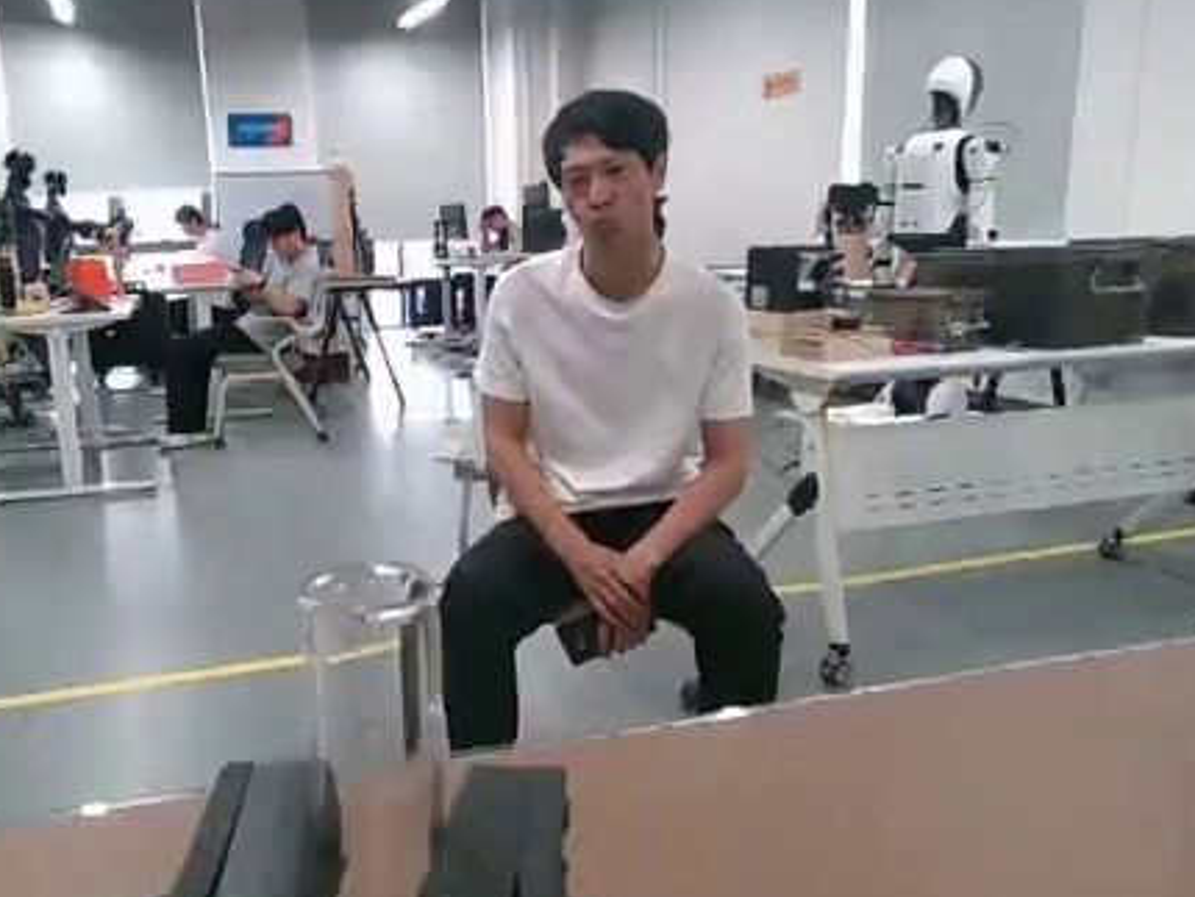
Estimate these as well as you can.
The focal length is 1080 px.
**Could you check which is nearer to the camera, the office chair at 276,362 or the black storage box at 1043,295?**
The black storage box is nearer.

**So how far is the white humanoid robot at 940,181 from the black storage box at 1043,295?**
Somewhere around 134.7 centimetres.

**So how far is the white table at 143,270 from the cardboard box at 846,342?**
Roughly 469.0 centimetres.

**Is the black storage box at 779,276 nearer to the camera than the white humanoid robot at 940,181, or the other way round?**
The black storage box, by the look of it.

